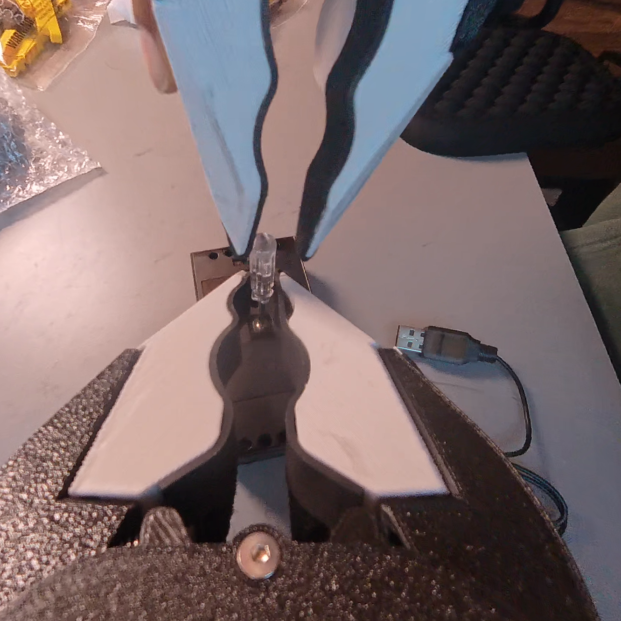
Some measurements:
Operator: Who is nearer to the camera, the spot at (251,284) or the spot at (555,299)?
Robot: The spot at (251,284)
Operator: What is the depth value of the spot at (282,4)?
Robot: About 14.1 inches
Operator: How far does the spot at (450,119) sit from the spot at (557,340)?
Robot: About 6.2 inches
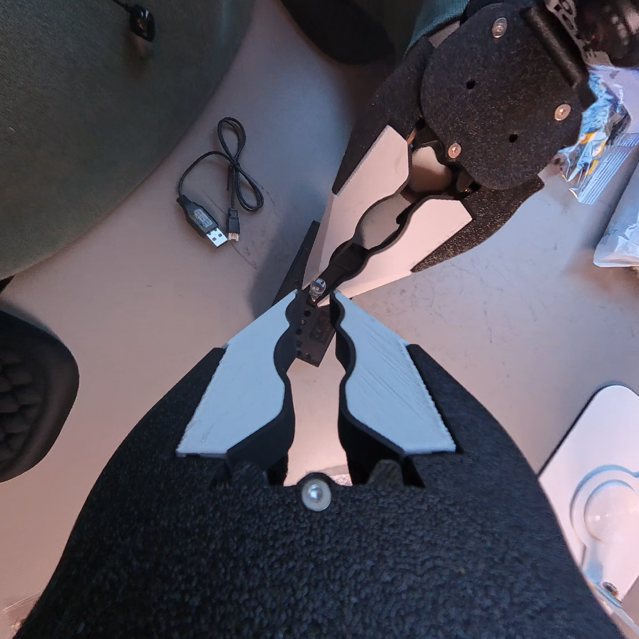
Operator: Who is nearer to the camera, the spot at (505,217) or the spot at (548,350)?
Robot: The spot at (505,217)
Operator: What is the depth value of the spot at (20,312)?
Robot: About 8.4 inches
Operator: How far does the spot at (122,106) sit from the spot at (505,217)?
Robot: About 9.9 inches
